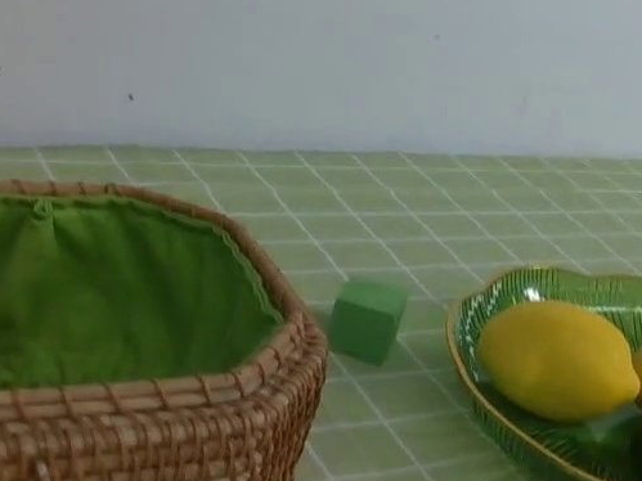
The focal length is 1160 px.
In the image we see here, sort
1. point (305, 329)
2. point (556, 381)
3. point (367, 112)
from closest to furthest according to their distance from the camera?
1. point (305, 329)
2. point (556, 381)
3. point (367, 112)

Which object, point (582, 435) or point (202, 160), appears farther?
point (202, 160)

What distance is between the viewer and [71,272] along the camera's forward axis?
49.9cm

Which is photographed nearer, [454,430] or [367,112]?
[454,430]

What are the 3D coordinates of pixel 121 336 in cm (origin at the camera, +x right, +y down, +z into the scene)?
(-8.1, 4.0, 50.4)

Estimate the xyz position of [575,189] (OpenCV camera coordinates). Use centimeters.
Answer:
(22.3, -4.4, 100.3)

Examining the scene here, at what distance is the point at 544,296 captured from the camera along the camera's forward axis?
718mm

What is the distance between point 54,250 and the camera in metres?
0.495

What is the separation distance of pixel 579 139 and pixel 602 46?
96 millimetres

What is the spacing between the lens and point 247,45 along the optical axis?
86.8cm

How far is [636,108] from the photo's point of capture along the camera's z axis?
1075mm

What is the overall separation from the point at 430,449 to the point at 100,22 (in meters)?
0.385

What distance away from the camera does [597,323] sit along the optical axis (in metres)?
0.614

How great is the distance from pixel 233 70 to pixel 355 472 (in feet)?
1.284

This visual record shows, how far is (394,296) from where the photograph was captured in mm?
666

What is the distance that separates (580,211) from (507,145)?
11.0 cm

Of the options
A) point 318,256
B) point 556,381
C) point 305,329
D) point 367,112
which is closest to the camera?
point 305,329

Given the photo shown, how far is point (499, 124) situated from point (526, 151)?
44mm

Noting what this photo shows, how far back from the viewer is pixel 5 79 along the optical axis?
2.653ft

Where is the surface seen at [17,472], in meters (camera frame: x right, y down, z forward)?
(-0.086, 0.067, 0.356)

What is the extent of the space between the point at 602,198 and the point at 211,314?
1.987 ft

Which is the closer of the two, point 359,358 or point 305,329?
point 305,329

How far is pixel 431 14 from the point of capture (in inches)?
36.14
